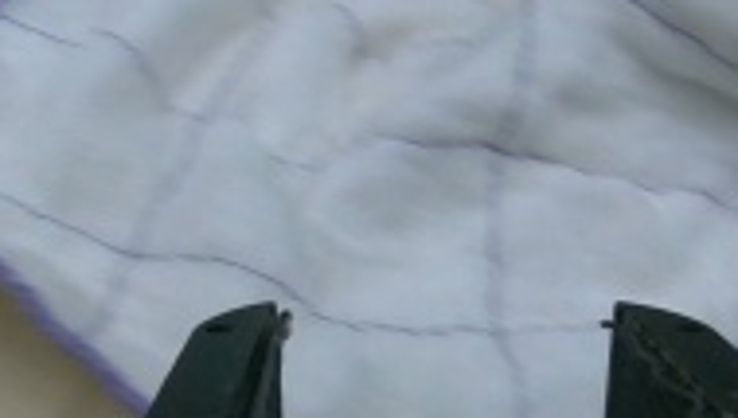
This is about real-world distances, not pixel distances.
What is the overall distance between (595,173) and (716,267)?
3.8cm

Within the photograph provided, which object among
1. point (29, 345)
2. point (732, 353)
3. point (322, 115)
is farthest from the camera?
point (322, 115)

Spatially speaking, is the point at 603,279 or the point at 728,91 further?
the point at 728,91

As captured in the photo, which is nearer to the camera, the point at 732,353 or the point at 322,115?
the point at 732,353

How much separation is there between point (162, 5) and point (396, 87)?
0.07 metres

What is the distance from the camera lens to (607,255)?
7.96 inches

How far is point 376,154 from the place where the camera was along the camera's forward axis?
213 millimetres

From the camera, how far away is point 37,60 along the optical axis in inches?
8.60

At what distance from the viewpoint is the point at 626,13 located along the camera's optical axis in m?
0.23

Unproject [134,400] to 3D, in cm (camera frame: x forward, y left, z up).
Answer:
(16.1, 4.5, -3.7)

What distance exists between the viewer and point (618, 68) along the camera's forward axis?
24.1 cm

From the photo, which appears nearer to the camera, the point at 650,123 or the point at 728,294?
the point at 728,294

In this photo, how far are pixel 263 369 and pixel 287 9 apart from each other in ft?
0.56

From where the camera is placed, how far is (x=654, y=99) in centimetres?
24.0

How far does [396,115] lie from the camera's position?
0.22 meters

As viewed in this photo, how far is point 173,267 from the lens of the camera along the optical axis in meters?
0.18

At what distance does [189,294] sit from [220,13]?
9.2 centimetres

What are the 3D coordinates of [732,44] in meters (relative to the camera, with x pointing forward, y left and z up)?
(0.220, -0.092, 0.041)

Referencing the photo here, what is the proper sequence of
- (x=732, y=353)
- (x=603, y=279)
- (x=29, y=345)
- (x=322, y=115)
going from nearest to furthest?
(x=732, y=353)
(x=29, y=345)
(x=603, y=279)
(x=322, y=115)

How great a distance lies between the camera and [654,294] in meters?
0.20

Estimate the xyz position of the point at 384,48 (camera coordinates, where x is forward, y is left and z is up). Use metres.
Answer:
(0.239, -0.004, 0.043)

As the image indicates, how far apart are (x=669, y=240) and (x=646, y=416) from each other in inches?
5.06

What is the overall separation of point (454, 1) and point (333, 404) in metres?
0.14
